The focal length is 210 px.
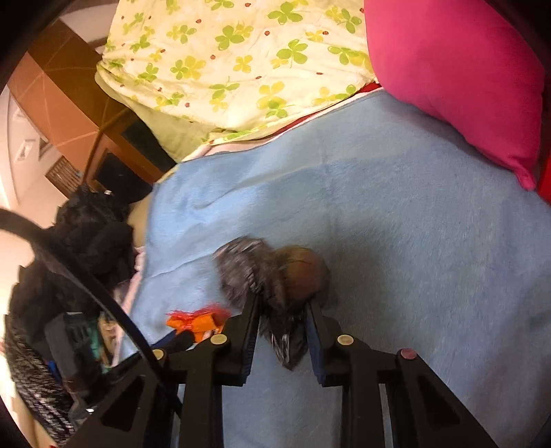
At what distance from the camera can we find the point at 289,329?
0.365 feet

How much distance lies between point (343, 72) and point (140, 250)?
812 millimetres

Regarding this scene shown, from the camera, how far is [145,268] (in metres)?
0.484

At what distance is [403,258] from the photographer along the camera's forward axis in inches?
5.42

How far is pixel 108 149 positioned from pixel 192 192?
2.006ft

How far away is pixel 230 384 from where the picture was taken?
2.40 inches

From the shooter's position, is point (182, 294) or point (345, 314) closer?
point (345, 314)

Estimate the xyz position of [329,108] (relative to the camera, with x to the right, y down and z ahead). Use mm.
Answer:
(129, -289, 456)

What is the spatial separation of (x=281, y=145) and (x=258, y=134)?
0.133 meters

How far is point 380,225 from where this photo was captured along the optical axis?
0.167 m

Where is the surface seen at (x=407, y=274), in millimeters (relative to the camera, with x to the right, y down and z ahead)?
(96, 34, 129)

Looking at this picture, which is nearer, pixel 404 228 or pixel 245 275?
pixel 245 275

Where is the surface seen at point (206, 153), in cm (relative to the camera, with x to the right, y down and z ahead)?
(-17.9, -18.6, 51.0)

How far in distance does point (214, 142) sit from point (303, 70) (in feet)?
1.058

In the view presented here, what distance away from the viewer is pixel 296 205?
25.3cm

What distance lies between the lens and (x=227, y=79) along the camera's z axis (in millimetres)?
573

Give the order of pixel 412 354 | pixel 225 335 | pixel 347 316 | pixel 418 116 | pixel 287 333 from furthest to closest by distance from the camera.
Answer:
pixel 418 116, pixel 347 316, pixel 287 333, pixel 225 335, pixel 412 354

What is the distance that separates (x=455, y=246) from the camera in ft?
0.377

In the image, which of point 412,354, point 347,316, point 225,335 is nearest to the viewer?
point 412,354

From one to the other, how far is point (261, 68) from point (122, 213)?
74.7 cm

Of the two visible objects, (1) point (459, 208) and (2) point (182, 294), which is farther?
(2) point (182, 294)

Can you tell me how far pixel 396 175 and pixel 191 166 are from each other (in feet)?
1.479

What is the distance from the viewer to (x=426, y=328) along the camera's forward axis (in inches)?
3.86
